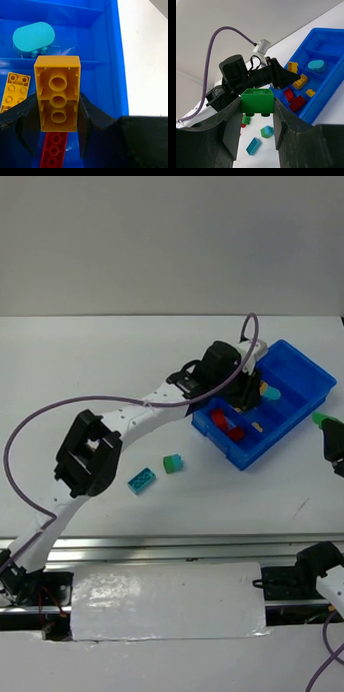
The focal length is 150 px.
- claw tip to the red brick near (54,151) distance (cm): 11
- forward end effector travel left to the flat yellow plate near (15,92) (cm): 4
- side shift to align with the flat yellow plate near (15,92) (cm): left by 6
